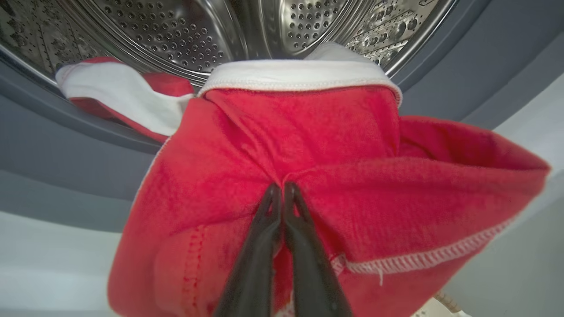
From where the picture was taken, the spot at (494,274) is about forty centimetres away.
